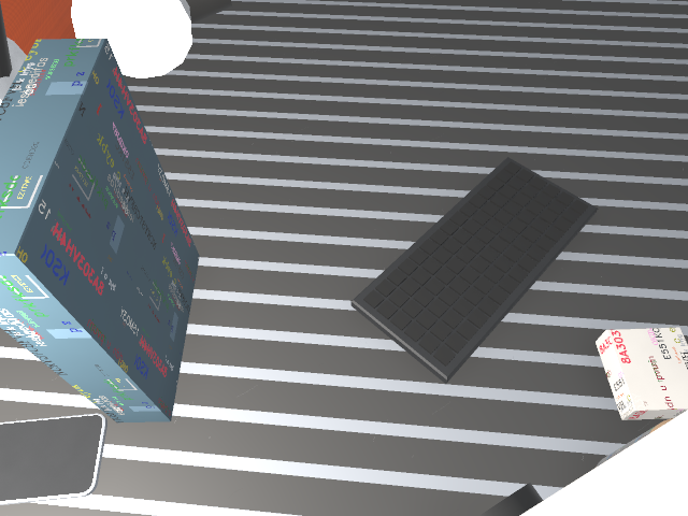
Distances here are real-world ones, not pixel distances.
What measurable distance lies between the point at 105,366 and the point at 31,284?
0.380ft

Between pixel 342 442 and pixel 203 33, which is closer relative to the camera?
pixel 342 442

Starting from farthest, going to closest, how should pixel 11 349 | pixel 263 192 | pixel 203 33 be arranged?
pixel 203 33, pixel 263 192, pixel 11 349

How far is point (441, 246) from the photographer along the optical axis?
596mm

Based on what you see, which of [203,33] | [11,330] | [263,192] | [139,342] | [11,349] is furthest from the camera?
[203,33]

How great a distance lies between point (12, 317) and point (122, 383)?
116mm

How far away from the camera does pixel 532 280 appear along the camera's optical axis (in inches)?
22.38

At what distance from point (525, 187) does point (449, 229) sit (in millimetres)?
120

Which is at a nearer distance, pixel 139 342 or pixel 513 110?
pixel 139 342

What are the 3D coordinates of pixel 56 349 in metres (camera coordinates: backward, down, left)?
(-0.362, 0.064, 0.202)

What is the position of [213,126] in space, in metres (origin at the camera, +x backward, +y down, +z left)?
(-0.739, -0.189, 0.187)

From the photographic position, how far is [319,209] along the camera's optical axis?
0.649 meters

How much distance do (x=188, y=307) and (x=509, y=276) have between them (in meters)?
0.354

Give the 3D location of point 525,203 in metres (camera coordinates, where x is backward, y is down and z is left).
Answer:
(-0.627, -0.066, -0.220)

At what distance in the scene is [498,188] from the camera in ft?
2.105

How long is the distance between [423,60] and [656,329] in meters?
0.526

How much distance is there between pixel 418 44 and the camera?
846 mm

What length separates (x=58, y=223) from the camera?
0.309 m

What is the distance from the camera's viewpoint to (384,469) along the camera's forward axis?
0.471m

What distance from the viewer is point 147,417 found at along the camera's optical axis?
1.596 ft

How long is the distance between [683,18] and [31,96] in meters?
0.997

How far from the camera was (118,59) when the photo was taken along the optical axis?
1.336 ft

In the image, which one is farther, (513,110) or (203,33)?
(203,33)
